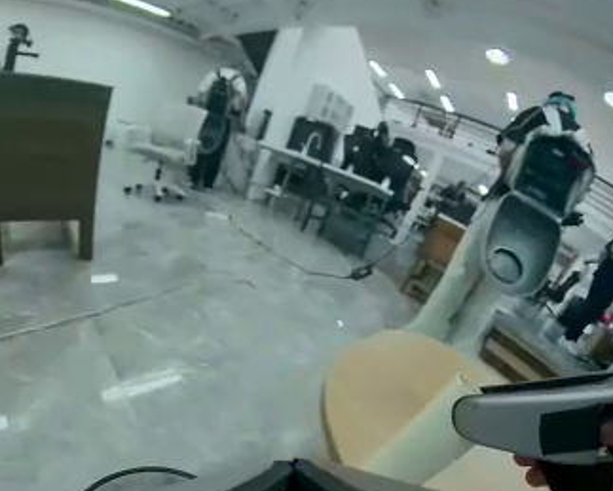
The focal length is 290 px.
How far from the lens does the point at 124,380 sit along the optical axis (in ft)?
2.06

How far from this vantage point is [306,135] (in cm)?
367.9

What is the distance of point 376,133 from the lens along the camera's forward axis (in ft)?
11.94

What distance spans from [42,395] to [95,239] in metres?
1.03

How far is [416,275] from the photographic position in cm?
252.1

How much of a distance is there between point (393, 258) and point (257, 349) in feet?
7.40

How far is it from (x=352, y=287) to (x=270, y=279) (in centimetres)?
69.9

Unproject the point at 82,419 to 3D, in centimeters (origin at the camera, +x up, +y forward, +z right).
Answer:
(-37.8, 46.8, -52.5)

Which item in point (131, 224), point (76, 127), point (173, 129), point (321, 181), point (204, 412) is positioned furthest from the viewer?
point (321, 181)

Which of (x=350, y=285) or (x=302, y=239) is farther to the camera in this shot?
(x=302, y=239)

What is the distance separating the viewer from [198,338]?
92.5cm

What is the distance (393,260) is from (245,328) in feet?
7.17

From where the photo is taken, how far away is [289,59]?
3834 mm

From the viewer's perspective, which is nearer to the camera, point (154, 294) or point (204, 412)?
point (204, 412)

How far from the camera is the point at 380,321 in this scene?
1.71m

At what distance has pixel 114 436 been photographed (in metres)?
0.47

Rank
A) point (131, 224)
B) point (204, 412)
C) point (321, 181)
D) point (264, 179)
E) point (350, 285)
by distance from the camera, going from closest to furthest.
point (204, 412), point (131, 224), point (350, 285), point (321, 181), point (264, 179)

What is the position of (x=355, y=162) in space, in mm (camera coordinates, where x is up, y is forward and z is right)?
(1073, 3740, 625)

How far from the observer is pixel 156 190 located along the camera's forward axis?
2.35m

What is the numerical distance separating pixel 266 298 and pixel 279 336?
1.032 ft

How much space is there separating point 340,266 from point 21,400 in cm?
227.7

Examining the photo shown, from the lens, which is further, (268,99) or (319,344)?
(268,99)

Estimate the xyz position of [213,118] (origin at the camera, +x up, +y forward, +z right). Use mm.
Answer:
(1443, 3110, -992)
